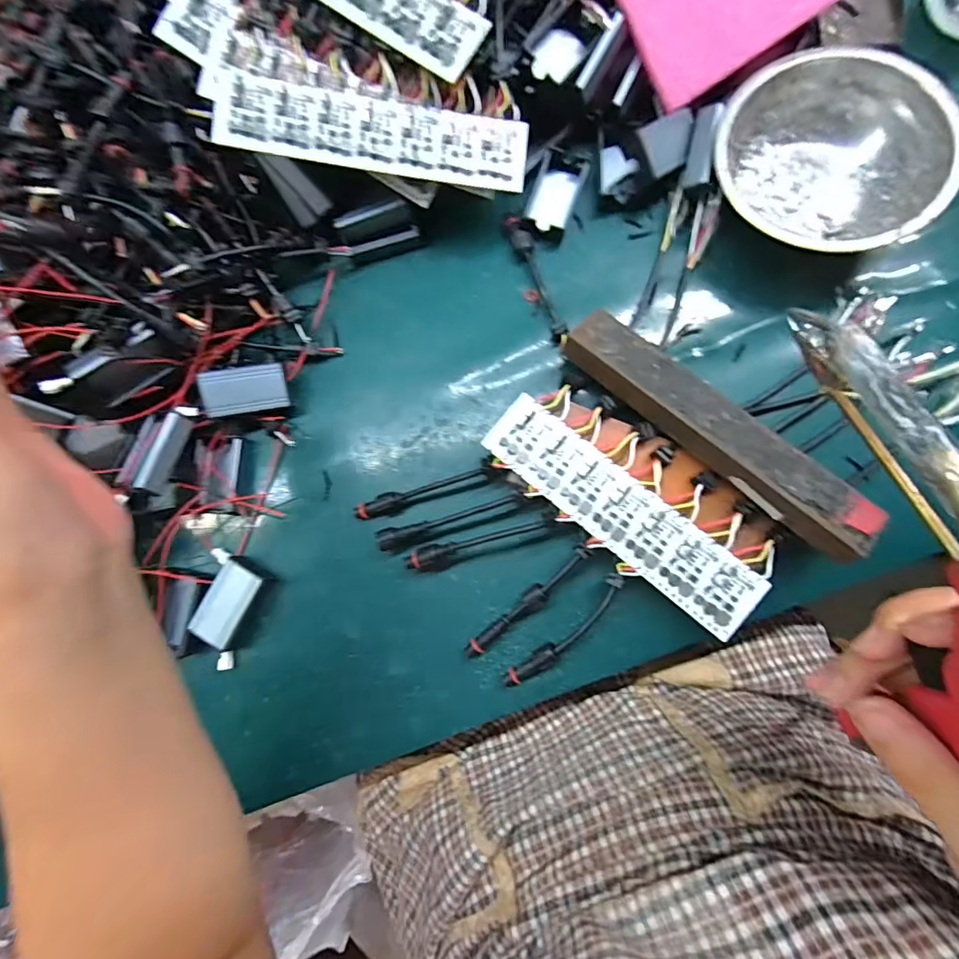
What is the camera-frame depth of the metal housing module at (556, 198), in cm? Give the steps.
Opposite edges: (572, 151), (539, 239)
Physical size across the line of sight ≈ 6.2 cm
Apparent size = √((572 - 539)² + (239 - 151)²) = 94 px
Focal length ≈ 480 px
Depth = focal length × physical size / apparent size = 480 × 6.2 / 94 = 31.7 cm
